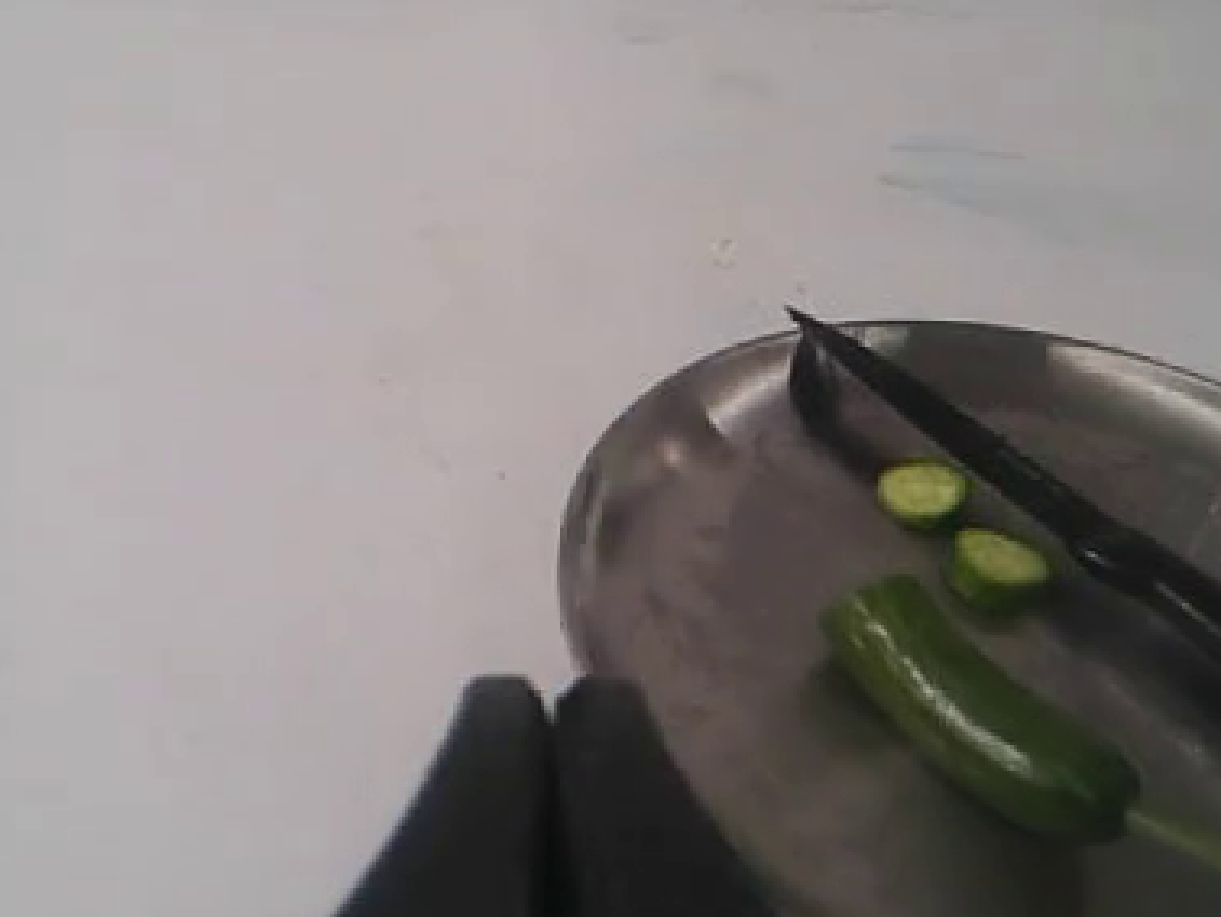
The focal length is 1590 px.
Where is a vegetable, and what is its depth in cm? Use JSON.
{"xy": [918, 490], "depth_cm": 42.0}
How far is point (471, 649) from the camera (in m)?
0.361
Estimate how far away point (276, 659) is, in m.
0.354
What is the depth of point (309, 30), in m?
0.691
